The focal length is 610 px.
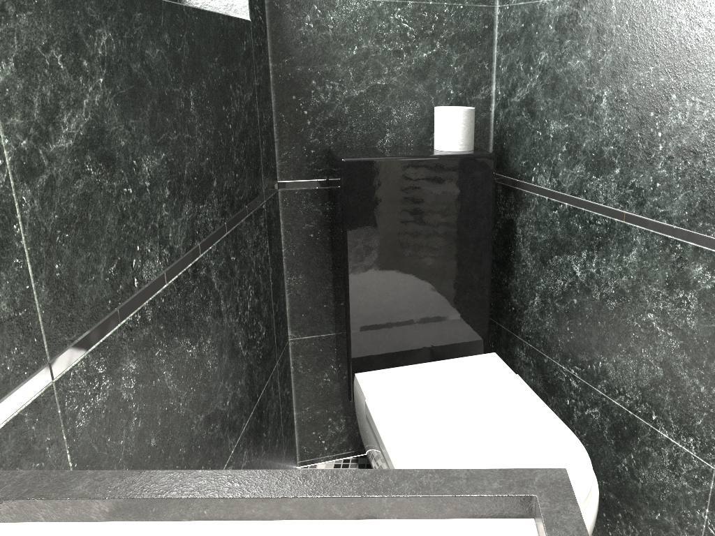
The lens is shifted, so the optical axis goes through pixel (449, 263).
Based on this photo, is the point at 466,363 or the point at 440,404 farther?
the point at 466,363

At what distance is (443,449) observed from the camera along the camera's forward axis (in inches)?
59.3

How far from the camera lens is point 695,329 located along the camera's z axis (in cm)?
147

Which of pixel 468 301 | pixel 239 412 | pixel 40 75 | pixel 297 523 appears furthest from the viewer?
pixel 468 301

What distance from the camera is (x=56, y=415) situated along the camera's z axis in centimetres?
78

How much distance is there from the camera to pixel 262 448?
1.77 m

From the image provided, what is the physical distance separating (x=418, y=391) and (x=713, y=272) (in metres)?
0.86

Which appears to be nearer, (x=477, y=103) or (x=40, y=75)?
(x=40, y=75)

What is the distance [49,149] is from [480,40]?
1522 millimetres

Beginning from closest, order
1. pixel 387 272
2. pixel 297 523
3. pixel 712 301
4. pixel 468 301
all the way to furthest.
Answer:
pixel 297 523
pixel 712 301
pixel 387 272
pixel 468 301

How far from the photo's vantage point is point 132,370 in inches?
38.8

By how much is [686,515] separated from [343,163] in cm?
132

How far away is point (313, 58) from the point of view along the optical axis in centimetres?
187

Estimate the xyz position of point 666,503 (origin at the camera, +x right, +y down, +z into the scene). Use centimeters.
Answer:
(58, 64, 163)

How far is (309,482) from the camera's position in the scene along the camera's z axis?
0.60m

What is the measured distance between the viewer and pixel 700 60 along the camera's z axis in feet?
4.45

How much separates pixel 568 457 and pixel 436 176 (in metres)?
0.89

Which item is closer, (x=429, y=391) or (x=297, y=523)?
(x=297, y=523)

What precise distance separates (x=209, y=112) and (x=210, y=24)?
19cm

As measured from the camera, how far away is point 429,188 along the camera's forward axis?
1865 mm

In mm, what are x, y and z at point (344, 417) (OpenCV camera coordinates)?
(-391, 574, 2278)

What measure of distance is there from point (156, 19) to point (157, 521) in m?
0.86

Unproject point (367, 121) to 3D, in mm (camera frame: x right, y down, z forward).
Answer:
(-263, -462, 1979)
